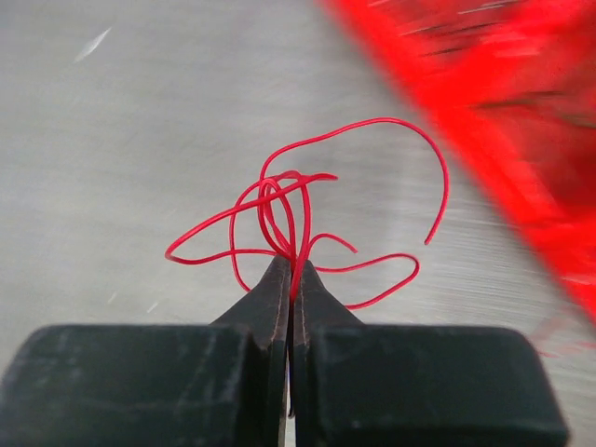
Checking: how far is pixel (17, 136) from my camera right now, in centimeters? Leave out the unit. 29.0
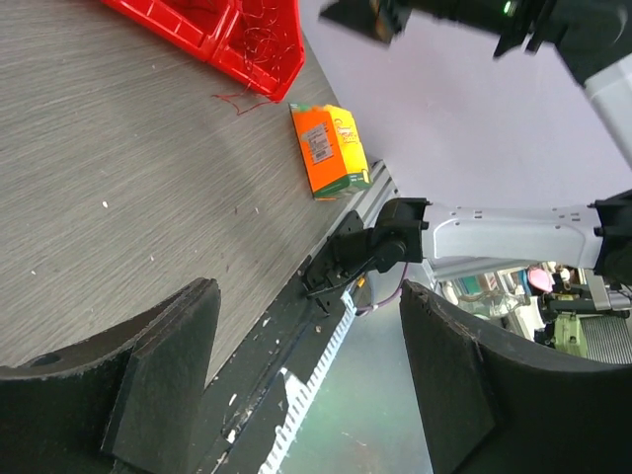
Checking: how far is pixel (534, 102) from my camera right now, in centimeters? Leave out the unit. 66.4
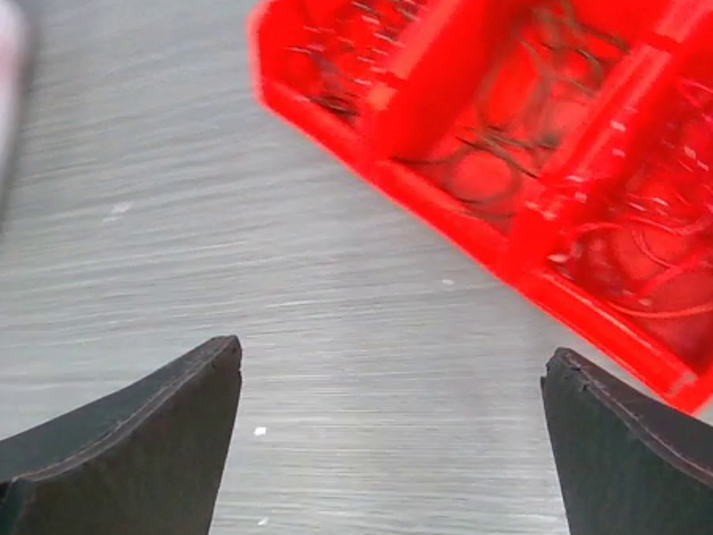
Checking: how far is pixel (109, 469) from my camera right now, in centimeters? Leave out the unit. 8.5
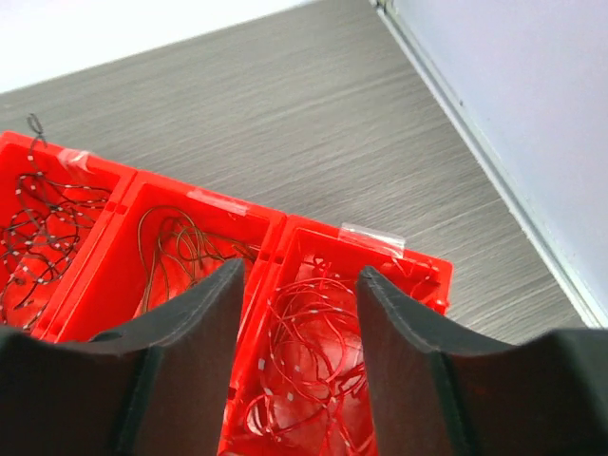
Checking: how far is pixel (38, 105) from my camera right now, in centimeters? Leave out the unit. 40.5
